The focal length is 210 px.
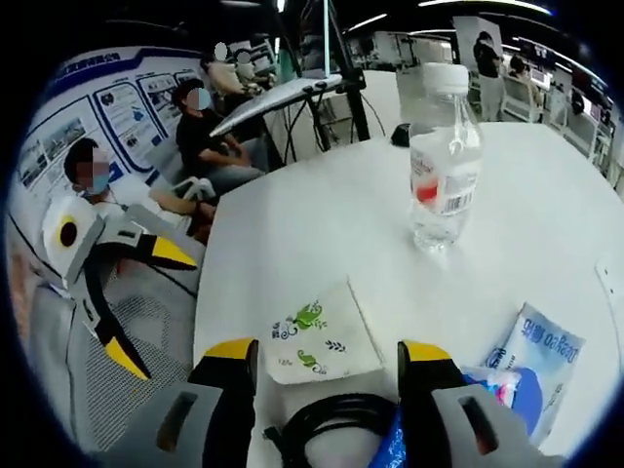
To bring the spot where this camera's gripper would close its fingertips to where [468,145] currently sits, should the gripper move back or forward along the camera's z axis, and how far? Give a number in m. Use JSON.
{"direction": "back", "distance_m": 0.025}

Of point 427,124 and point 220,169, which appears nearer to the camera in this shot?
point 427,124

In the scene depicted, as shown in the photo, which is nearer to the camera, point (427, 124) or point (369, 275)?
point (427, 124)

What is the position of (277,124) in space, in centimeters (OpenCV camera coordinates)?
(-37.9, -96.1, 141.0)

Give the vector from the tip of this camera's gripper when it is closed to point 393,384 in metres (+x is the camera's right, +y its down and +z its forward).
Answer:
(0.045, 0.059, 0.006)

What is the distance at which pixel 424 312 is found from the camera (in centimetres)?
16.5

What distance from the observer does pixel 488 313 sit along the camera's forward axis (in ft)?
0.461

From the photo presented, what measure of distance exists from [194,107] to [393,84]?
1558mm

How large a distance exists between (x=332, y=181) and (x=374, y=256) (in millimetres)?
162

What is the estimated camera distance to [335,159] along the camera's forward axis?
368 mm

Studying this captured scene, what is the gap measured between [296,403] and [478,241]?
9.89 inches

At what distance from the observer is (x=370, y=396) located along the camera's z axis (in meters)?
0.123

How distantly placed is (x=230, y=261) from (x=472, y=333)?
303 mm

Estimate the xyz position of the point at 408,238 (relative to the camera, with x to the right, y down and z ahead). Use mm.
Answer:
(94, -7, 219)

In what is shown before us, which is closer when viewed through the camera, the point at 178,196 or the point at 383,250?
the point at 383,250

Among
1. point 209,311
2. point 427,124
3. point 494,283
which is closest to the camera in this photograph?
point 427,124

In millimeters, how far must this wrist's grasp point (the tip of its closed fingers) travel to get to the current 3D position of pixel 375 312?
63

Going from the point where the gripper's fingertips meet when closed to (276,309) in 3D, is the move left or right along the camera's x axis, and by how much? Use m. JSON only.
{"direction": "left", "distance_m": 0.063}

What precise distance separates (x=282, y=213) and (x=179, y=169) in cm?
139.4

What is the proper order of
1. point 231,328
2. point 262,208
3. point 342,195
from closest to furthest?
point 231,328 → point 342,195 → point 262,208

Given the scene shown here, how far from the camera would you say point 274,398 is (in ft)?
0.481

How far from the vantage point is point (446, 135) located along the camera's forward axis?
10.4 centimetres

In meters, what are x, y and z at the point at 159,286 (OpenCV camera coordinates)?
(-0.237, 0.060, 0.220)

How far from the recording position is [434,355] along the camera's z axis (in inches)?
3.15

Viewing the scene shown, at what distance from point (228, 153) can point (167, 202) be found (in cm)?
69.3

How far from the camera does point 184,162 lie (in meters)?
1.081

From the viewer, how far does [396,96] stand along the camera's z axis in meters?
1.377
